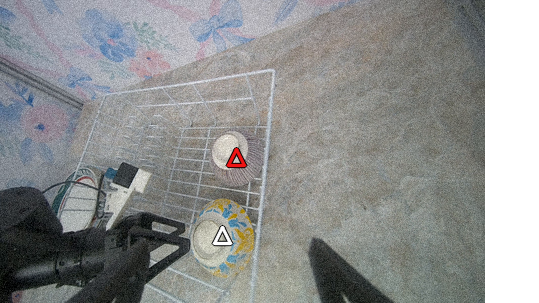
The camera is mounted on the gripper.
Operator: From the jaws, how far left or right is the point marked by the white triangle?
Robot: Left: 0.007 m.
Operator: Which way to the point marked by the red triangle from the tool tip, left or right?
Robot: Right.
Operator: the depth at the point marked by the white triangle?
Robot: 0.257 m.
